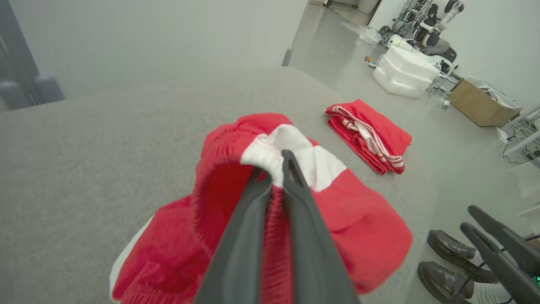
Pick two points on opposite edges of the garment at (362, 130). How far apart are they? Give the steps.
Actual span ≈ 16.0 cm
Edges: (330, 106), (402, 160)
Span in the image = √((402 - 330)² + (160 - 106)²) = 90 px
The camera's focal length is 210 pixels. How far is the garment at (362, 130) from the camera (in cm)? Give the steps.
Depth = focal length × actual span / span in the image = 210 × 16.0 / 90 = 37.3 cm
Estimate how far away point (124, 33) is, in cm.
51.9
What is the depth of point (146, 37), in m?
0.565
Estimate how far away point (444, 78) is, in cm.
268.4
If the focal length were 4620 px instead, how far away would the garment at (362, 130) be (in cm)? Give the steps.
Depth = focal length × actual span / span in the image = 4620 × 16.0 / 90 = 821.3 cm
